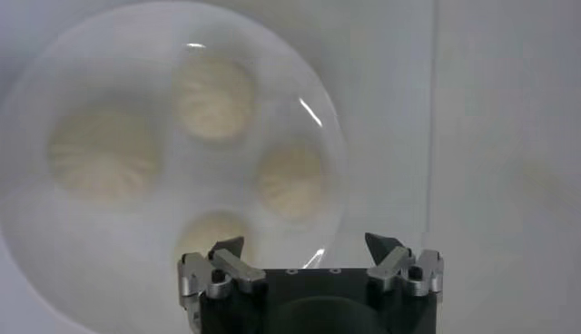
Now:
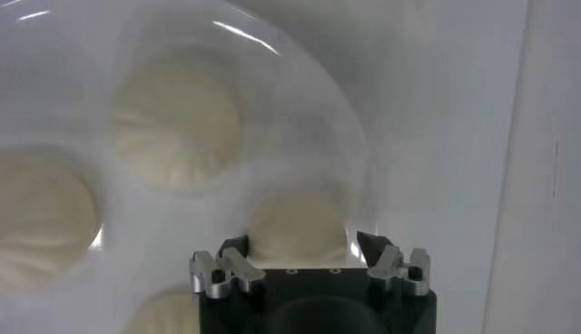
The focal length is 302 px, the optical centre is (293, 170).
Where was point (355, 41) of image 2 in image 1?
[323, 48]
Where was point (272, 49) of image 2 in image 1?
[273, 50]
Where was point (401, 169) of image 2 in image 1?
[358, 135]
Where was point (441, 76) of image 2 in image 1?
[379, 73]
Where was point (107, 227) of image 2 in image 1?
[164, 169]
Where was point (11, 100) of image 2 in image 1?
[107, 78]
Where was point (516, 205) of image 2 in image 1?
[436, 162]
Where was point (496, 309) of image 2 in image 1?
[429, 237]
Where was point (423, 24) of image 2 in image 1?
[365, 39]
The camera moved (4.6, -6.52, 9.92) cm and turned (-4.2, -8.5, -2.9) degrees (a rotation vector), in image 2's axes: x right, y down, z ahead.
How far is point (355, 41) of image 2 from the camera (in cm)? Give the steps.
In image 1: (323, 48)
Lens distortion: small
With the camera's turn undone = (323, 48) rotated by (4.2, 8.5, 2.9) degrees = (378, 20)
Shift in x = 378 - 355 = 23 px
Pixels from centre = 378 - 293 = 85 px
Depth = (focal length * move right - pixels from centre * move ahead) / shift = (302 * 4.6 - 85 * 9.92) / 23 = (1389.2 - 843.2) / 23 = 546 / 23 = 23.7 cm
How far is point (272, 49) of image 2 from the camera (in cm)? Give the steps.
In image 1: (273, 50)
Lens distortion: small
With the camera's turn undone = (273, 50) rotated by (4.2, 8.5, 2.9) degrees = (325, 23)
Shift in x = 325 - 272 = 53 px
Pixels from centre = 325 - 293 = 32 px
Depth = (focal length * move right - pixels from centre * move ahead) / shift = (302 * 4.6 - 32 * 9.92) / 53 = (1389.2 - 317.44) / 53 = 1071.76 / 53 = 20.2 cm
